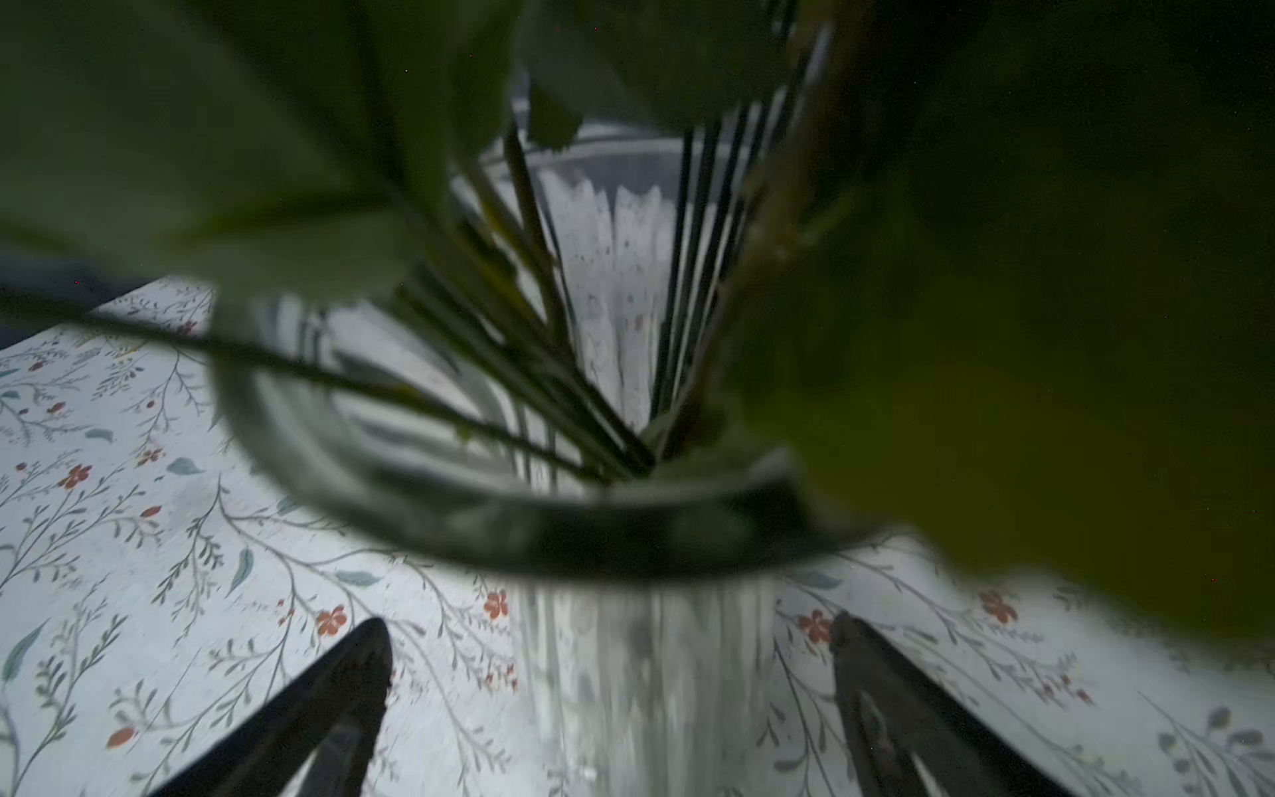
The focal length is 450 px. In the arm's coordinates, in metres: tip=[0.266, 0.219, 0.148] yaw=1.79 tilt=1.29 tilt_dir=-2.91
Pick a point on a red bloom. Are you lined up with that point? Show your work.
Red bloom: pixel (817, 626)
Going straight down, the gripper lands at: (624, 772)
Gap right in the image ~ 0.096 m
Gap up in the image ~ 0.051 m
Image right, in the arm's axes = (cos(yaw), sin(yaw)) = (cos(1.79), sin(1.79)) = (-0.217, 0.976)
Image up, in the arm's axes = (-sin(yaw), cos(yaw)) = (-0.976, -0.217)
Move = gap right * image right + gap up * image up = 0.096 * (-0.217, 0.976) + 0.051 * (-0.976, -0.217) = (-0.071, 0.083) m
New position = tip + move = (0.266, 0.219) + (-0.071, 0.083) = (0.195, 0.302) m
Distance to move = sqrt((-0.071)**2 + 0.083**2) = 0.109 m
Lined up (within 0.02 m)? 0.109 >= 0.02, so no
